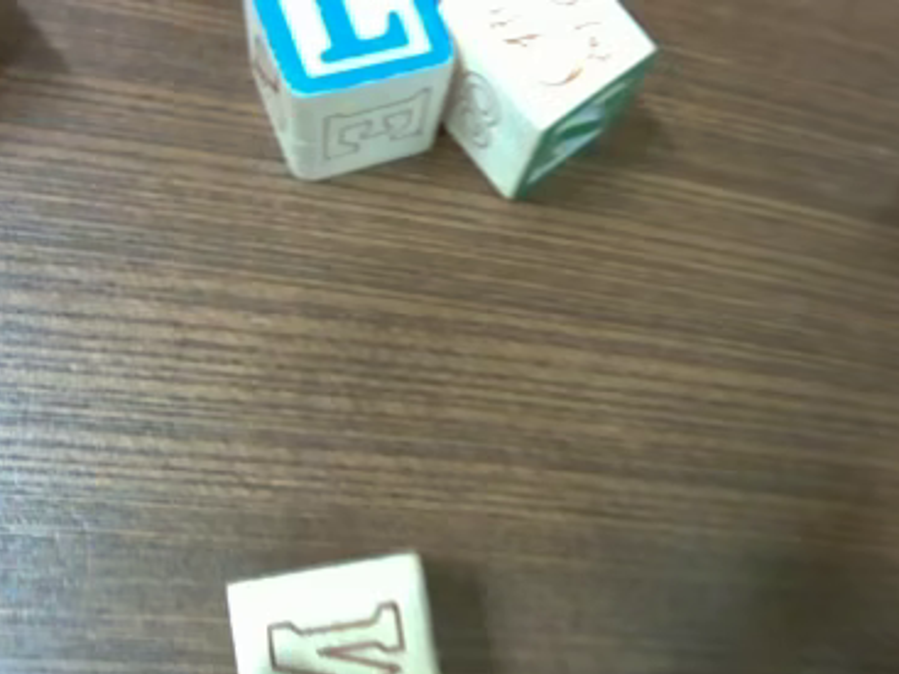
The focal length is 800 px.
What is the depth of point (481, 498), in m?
0.16
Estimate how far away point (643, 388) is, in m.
0.17
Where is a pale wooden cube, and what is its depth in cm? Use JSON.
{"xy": [554, 52], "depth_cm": 14.6}
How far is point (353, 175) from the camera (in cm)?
16.7
